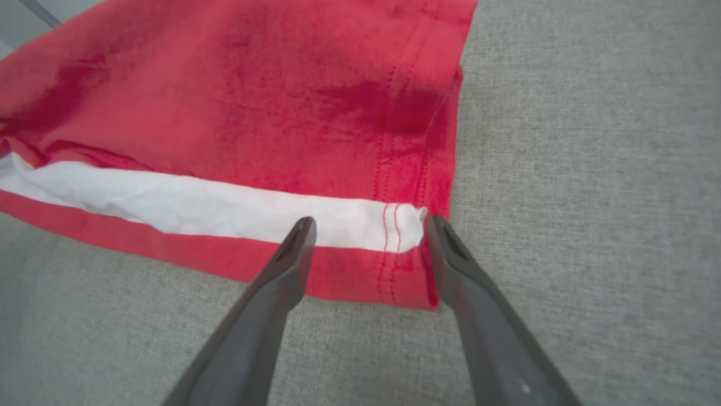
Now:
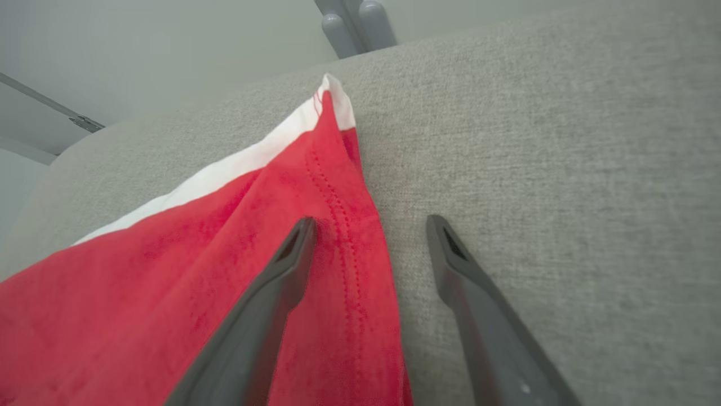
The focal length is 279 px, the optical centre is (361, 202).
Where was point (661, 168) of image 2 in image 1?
out of view
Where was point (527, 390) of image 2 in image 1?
on the gripper
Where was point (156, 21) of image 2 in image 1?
out of view
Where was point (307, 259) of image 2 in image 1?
on the gripper
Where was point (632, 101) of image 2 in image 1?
out of view
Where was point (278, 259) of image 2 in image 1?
on the gripper
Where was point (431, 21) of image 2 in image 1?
out of view
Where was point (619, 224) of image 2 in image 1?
out of view
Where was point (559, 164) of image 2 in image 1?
out of view
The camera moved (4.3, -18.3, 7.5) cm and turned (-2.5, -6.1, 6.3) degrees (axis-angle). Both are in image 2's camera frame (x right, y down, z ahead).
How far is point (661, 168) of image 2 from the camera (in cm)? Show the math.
In image 1: out of view, so can't triangulate
Depth ≈ 8.0 cm
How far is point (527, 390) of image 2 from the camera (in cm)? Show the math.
In image 1: it moves with the camera, so can't triangulate
Depth ≈ 5.2 cm
